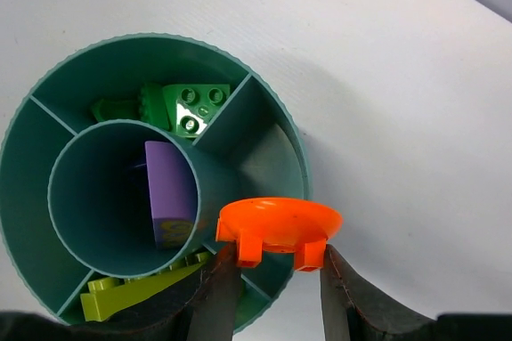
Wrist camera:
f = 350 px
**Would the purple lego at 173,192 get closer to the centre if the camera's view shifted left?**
yes

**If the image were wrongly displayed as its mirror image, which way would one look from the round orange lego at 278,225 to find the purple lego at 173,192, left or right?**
right

